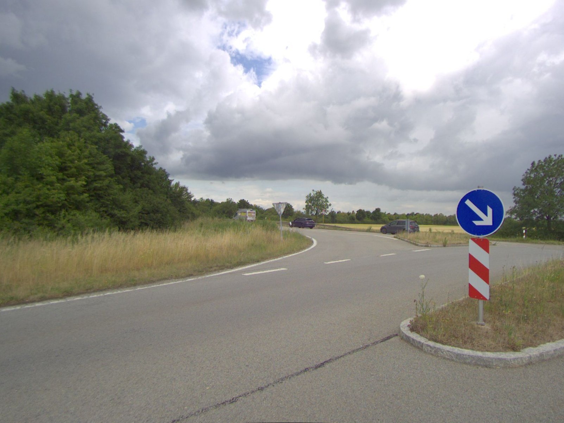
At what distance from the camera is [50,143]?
21.1m

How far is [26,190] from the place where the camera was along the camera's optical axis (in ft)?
58.7

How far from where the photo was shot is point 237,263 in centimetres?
1109

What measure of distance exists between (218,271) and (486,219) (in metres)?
6.81

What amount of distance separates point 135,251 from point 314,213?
171 feet

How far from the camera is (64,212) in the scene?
1734 cm

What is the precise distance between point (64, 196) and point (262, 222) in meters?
12.3

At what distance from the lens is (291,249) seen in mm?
15480

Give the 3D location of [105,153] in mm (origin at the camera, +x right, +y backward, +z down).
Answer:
(-13211, -26423, -4199)

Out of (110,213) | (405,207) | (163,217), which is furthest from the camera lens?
(163,217)

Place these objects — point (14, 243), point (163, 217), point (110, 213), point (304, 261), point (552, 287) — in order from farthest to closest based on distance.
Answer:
point (163, 217) > point (110, 213) > point (14, 243) > point (304, 261) > point (552, 287)

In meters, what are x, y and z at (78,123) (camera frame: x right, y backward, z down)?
(-13.50, -23.39, -5.57)

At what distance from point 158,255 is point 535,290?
1079 cm

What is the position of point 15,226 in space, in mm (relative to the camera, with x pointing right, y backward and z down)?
(-12541, -16636, 680)

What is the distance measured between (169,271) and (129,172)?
20744 mm

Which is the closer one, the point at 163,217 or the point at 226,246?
the point at 226,246

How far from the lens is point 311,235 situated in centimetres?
2367

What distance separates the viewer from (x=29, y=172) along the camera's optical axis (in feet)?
63.3

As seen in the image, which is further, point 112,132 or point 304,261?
point 112,132

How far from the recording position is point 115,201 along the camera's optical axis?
22736 mm

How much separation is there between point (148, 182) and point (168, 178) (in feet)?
26.0

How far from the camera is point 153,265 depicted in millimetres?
10987

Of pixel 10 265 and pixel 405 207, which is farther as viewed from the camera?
pixel 10 265
